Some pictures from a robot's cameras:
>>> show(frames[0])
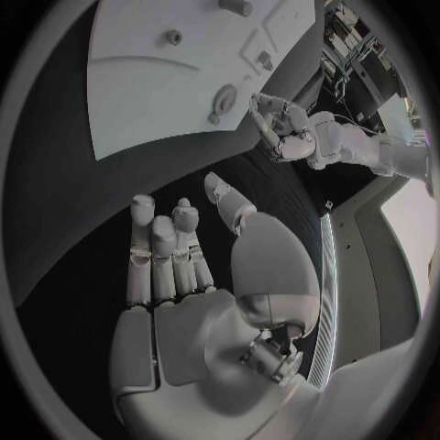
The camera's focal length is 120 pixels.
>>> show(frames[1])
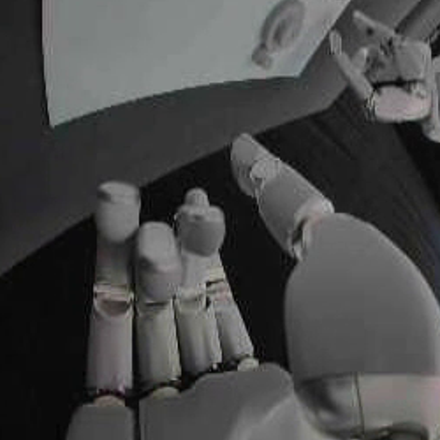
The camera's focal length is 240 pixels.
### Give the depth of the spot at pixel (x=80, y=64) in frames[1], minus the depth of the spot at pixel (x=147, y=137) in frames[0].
-2.7 cm

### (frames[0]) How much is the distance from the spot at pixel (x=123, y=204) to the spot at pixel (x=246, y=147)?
62.7 cm

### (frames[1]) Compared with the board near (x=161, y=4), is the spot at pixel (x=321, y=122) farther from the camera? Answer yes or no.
Yes

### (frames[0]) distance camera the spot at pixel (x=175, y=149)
26.3 cm

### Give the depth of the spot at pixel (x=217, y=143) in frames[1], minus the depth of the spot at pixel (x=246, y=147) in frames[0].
-22.0 cm

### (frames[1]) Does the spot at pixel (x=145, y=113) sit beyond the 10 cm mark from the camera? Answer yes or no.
Yes

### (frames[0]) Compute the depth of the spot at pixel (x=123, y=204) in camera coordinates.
24.2 cm

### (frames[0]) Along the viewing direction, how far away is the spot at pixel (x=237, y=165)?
155.6 cm

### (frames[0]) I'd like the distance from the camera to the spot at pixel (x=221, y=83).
18.1 cm

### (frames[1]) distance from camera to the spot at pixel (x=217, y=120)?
36.0 cm

